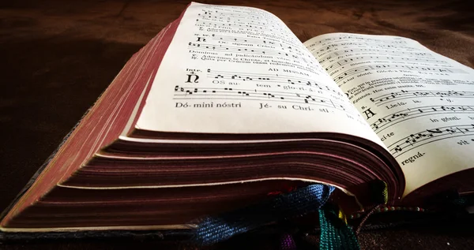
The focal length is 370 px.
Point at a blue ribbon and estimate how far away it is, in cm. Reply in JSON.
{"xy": [261, 214], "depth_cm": 15.2}
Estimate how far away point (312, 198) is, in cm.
15.3
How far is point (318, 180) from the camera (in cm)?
16.0
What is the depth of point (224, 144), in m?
0.14
